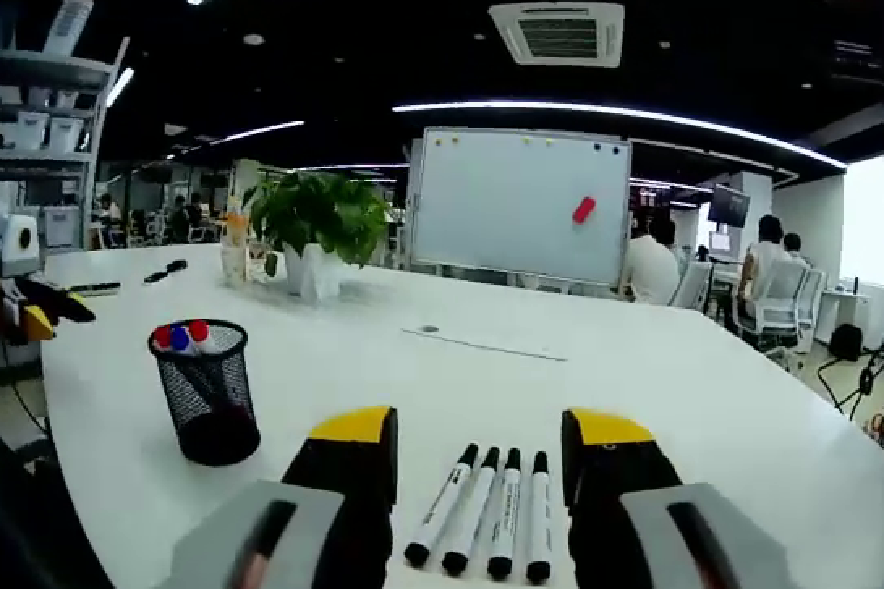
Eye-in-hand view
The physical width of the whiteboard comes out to 58.5 centimetres.
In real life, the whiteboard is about 89.6 centimetres long.
